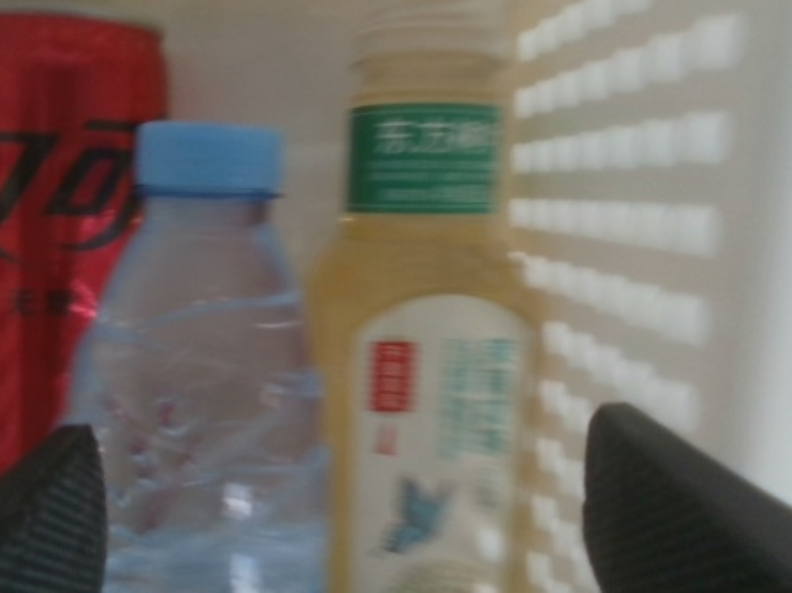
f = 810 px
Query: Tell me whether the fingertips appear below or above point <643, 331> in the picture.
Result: below
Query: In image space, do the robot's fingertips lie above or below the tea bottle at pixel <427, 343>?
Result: below
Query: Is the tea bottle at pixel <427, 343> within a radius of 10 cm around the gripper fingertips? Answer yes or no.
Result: yes
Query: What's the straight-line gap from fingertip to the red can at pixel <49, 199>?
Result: 12.8 cm
